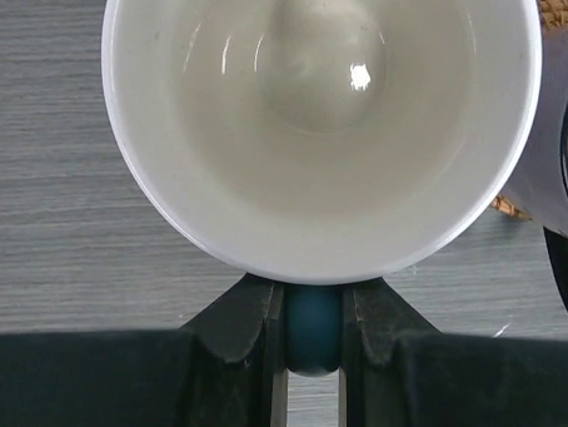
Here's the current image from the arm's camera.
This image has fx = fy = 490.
distance from camera to the surface at x=255, y=112? A rough figure will do. The depth is 14 cm.
Find the distance between the surface at x=506, y=13 and the camera. A rough figure will do. It's roughly 9 cm from the lens.
How far back from the lens is the surface at x=140, y=142? A rough figure will do. Somewhere near 10 cm.
What is the Euclidean distance between the surface at x=243, y=19 and the surface at x=492, y=323? A rough figure will do. Straight line: 20 cm.
please estimate depth for the surface at x=248, y=36
A rough figure will do. Depth: 13 cm.
